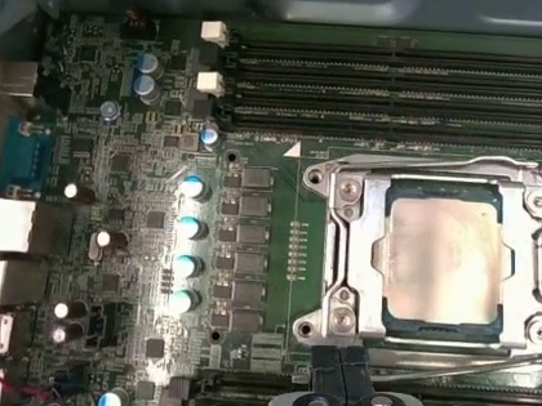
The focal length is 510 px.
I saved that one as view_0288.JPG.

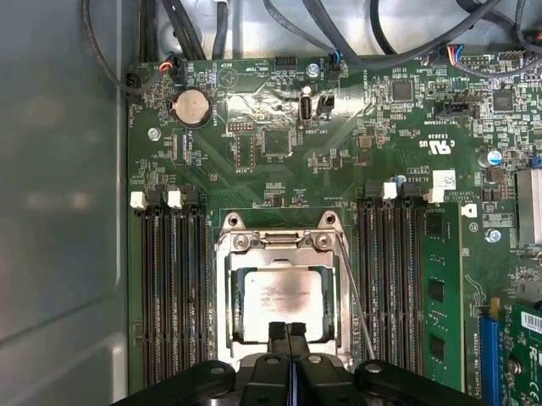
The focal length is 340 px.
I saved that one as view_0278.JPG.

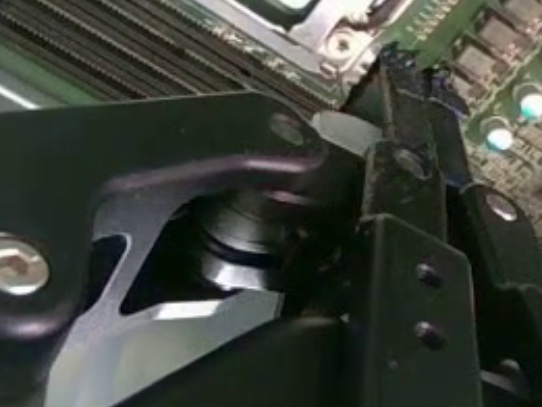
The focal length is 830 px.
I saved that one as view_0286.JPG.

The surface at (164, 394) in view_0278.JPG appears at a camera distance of 9 centimetres.
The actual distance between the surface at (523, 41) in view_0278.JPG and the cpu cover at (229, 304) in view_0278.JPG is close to 22 centimetres.
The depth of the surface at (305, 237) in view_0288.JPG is 19 centimetres.
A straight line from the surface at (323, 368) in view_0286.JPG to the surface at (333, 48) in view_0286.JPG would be 16 centimetres long.
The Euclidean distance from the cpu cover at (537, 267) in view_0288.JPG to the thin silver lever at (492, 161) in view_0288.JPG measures 4 centimetres.
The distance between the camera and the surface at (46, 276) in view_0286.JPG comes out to 7 centimetres.
